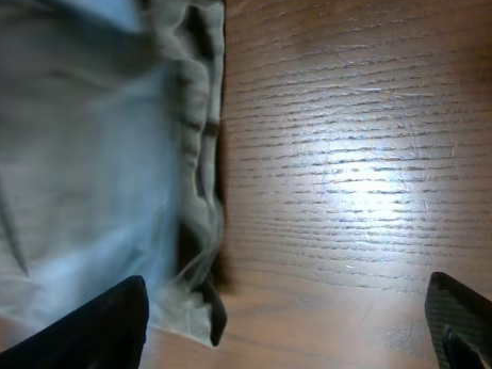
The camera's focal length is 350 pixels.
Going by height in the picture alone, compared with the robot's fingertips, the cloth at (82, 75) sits higher.
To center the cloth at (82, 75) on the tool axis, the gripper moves 4 inches to the left and 2 inches up.
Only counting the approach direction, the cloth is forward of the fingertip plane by 4 inches.
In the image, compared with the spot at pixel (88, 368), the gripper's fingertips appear higher.
